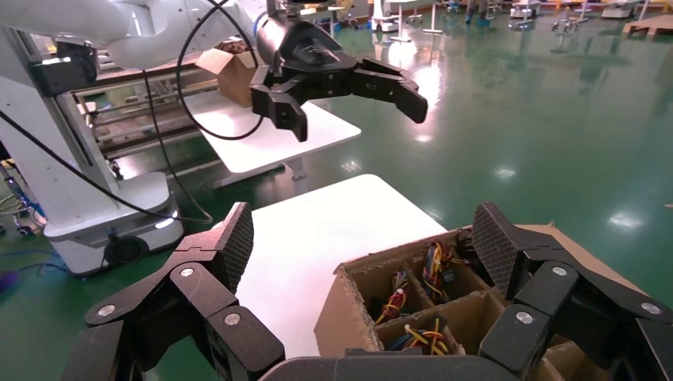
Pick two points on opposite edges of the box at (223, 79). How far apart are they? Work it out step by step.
Actual span ≈ 25.9 cm
Opposite edges: (222, 95), (226, 51)
Span in pixels = √((226 - 222)² + (95 - 51)²) = 44 px
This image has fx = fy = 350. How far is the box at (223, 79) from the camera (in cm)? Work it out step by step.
Distance = focal length × actual span / span in pixels = 350 × 25.9 / 44 = 206.0 cm
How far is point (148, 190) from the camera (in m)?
2.032
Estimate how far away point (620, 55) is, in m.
4.518
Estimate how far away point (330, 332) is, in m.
0.502
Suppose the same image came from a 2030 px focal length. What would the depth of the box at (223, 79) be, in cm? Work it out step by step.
Distance = focal length × actual span / span in pixels = 2030 × 25.9 / 44 = 1194.9 cm
